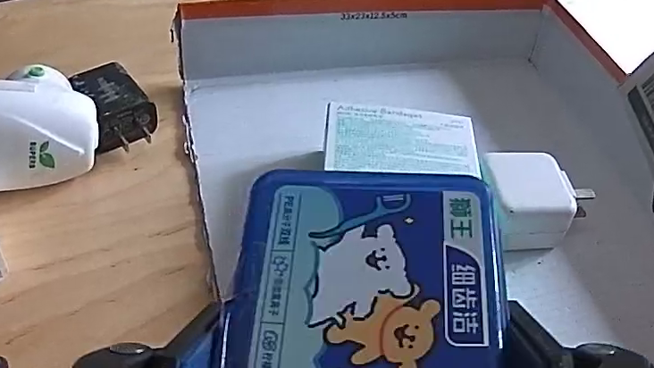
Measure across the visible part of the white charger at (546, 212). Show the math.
Physical span ≈ 4.4 cm
Endpoints: (531, 152), (555, 245)
Span in the image = √((555 - 531)² + (245 - 152)²) = 96 px
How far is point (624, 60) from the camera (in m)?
1.218
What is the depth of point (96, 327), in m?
0.239
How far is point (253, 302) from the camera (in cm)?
12.7
